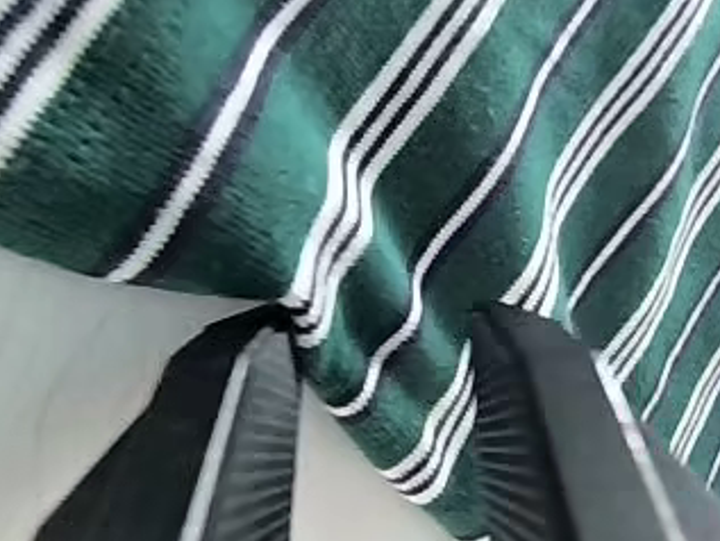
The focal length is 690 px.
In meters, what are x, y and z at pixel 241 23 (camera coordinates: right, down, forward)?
(-0.013, -0.028, 0.079)

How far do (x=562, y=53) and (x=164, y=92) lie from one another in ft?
0.237

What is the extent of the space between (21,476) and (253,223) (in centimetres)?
4.4

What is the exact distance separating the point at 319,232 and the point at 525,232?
0.131 feet

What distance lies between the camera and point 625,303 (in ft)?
0.476

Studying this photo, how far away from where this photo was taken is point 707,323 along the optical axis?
0.543 feet

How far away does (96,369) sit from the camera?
3.49 inches

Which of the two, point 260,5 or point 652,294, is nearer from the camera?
point 260,5

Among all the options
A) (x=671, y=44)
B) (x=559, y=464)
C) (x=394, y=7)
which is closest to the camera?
(x=559, y=464)

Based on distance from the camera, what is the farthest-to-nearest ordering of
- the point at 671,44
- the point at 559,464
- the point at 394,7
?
the point at 671,44, the point at 394,7, the point at 559,464

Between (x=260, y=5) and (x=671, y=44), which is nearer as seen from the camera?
(x=260, y=5)

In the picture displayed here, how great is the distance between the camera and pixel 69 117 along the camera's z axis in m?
0.072

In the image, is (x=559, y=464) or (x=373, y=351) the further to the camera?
(x=373, y=351)

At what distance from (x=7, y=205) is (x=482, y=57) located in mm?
68

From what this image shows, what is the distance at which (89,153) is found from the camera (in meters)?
0.073

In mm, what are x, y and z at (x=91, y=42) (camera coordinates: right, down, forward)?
(-27, -23, 71)

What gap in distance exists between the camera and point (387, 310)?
3.99 inches

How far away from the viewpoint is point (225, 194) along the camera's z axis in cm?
7.9

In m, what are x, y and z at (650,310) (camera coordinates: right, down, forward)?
(0.064, 0.009, 0.149)

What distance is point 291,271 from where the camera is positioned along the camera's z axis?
0.279 feet

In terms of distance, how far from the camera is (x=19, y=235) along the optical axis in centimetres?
7.7

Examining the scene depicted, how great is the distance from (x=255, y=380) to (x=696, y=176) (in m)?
0.121

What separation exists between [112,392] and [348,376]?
0.031 meters
